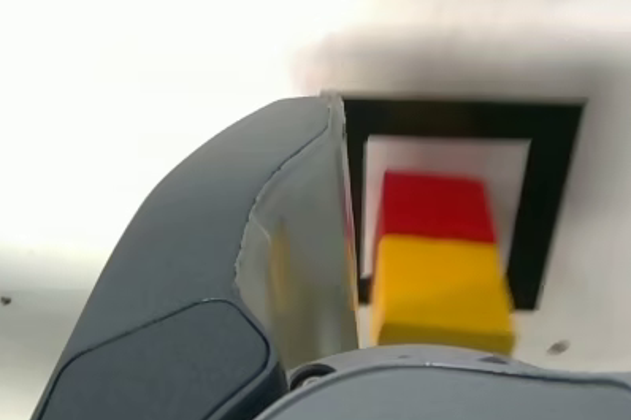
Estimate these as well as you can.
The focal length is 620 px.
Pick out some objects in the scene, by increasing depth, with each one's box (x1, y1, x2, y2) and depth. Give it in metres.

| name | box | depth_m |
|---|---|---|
| yellow block | [373, 235, 514, 353] | 0.192 |
| red block | [374, 171, 496, 244] | 0.225 |

